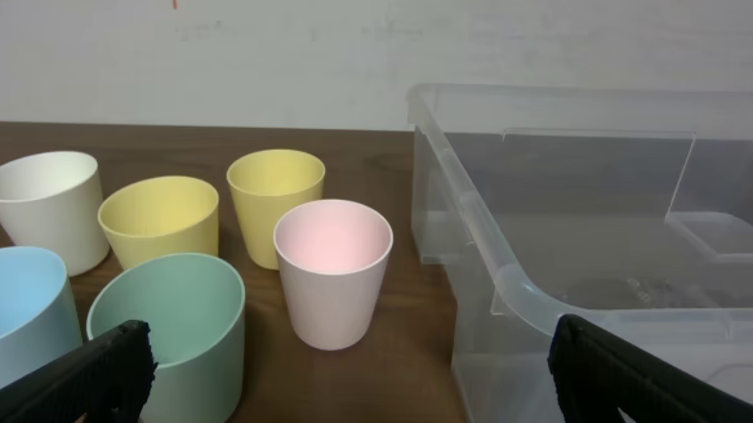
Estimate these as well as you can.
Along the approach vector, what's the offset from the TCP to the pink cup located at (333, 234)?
~19.0 cm

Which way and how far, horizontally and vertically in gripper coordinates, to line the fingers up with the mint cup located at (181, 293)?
left 9.8 cm, down 9.4 cm

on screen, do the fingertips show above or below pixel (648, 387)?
above

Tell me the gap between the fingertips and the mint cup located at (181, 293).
~18.7 cm

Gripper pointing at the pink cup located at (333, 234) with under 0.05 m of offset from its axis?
nope

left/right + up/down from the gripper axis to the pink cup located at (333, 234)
left 0.7 cm, down 8.9 cm

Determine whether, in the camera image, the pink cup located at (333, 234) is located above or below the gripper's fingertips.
above

